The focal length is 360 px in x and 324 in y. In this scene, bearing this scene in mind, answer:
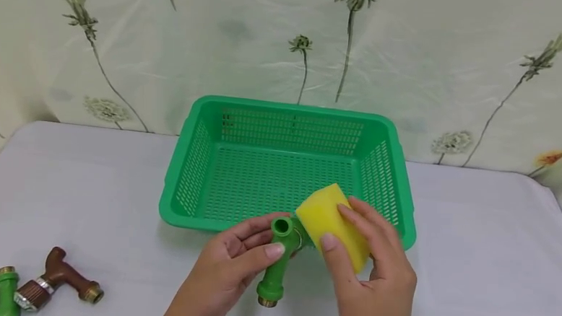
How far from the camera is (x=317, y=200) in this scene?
0.376 meters

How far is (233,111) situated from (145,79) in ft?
0.515

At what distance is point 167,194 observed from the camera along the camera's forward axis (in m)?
0.480

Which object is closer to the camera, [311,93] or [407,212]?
[407,212]

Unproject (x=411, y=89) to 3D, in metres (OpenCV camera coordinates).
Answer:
(0.197, -0.117, 0.551)

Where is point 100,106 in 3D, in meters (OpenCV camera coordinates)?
(-0.312, -0.099, 0.597)

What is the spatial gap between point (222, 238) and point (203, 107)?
0.928 feet

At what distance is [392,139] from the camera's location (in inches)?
23.19

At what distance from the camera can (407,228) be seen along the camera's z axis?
0.499 meters

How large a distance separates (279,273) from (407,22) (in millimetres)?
372

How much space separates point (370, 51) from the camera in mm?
505

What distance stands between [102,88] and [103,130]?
5.20 inches

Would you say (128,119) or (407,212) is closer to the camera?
(407,212)

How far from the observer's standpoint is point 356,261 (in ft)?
1.169

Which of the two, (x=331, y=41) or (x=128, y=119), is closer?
(x=331, y=41)

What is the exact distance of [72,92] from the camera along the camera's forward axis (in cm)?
57.7

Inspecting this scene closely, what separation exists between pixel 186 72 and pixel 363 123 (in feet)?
1.032

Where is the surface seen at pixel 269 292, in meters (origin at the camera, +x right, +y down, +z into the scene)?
(-0.012, 0.148, 0.364)

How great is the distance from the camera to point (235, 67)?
551 millimetres

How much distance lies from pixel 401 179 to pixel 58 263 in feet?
1.670

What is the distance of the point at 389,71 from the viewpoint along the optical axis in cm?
52.8
